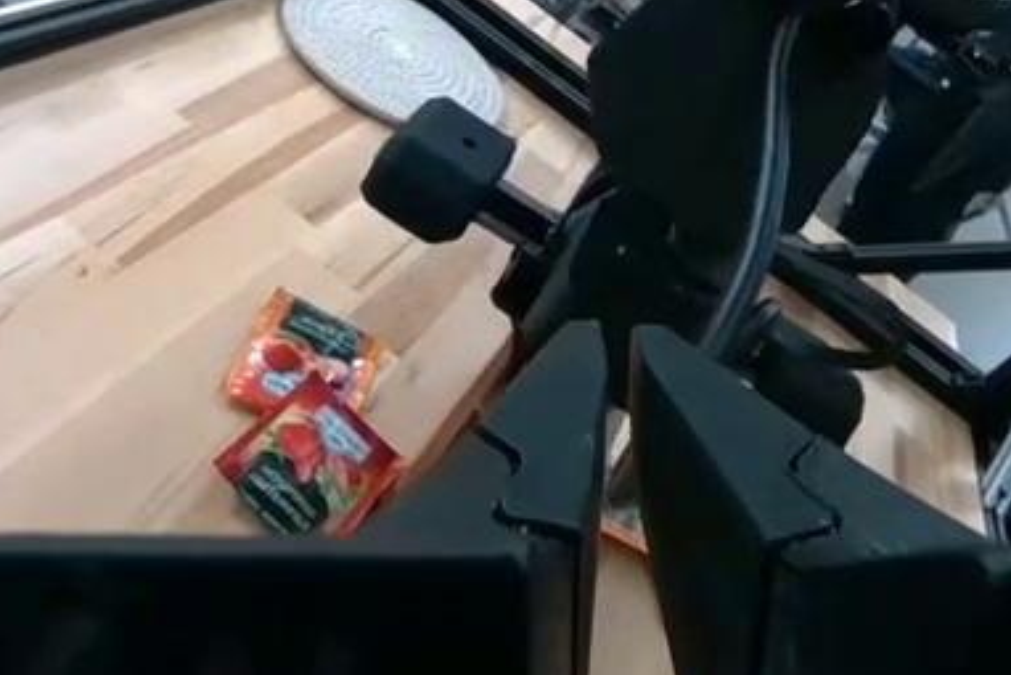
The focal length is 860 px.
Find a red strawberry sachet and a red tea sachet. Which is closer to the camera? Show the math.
Red strawberry sachet: at (310, 464), depth ~ 39.5 cm
Red tea sachet: at (303, 340), depth ~ 44.6 cm
Compare the depths: 39.5 < 44.6
Answer: red strawberry sachet
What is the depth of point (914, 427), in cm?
74.0
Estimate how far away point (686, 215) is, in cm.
20.6
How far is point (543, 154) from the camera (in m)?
0.734
